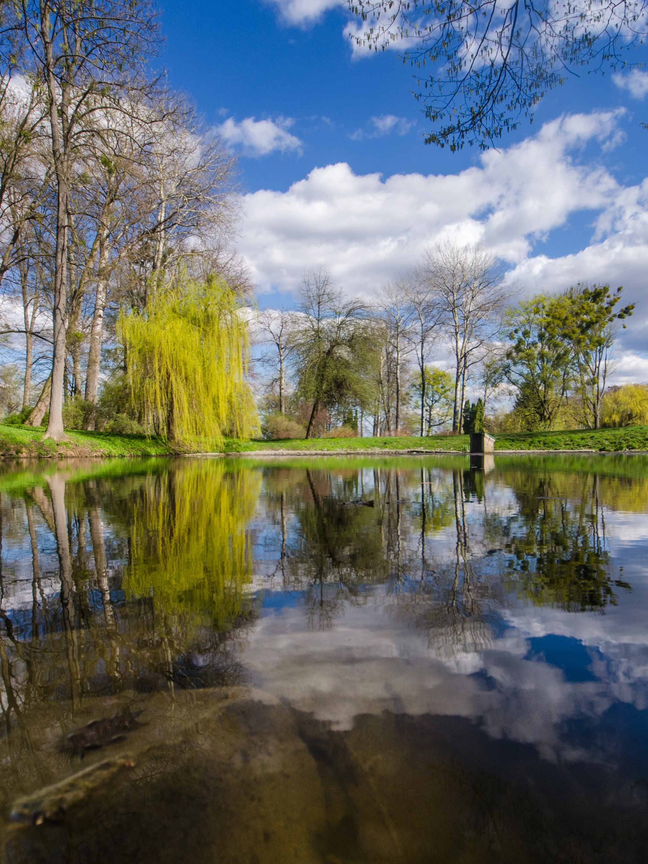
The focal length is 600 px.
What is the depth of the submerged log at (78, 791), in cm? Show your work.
Opposite edges: (11, 820), (134, 762)
True size ≈ 30.6 cm
Apparent size = sqrt((134 - 11)^2 + (820 - 762)^2) = 136 px
Depth = focal length * true size / apparent size = 600 * 30.6 / 136 = 135.0 cm
